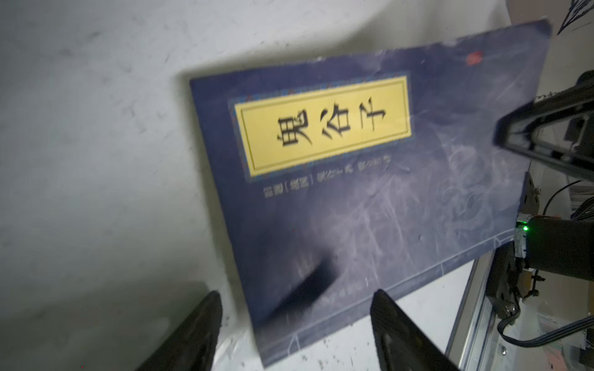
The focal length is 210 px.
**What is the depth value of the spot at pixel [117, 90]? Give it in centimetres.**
Somewhere near 7.9 centimetres.

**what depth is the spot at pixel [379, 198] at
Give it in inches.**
That's 4.4 inches.

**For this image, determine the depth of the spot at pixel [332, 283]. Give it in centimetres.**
I'd say 10.6 centimetres.

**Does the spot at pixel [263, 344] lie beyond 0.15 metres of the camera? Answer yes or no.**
no

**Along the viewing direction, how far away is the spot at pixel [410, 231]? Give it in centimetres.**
I'd estimate 11.9 centimetres.

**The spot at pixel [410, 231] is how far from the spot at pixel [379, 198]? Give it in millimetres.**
Roughly 29 millimetres.

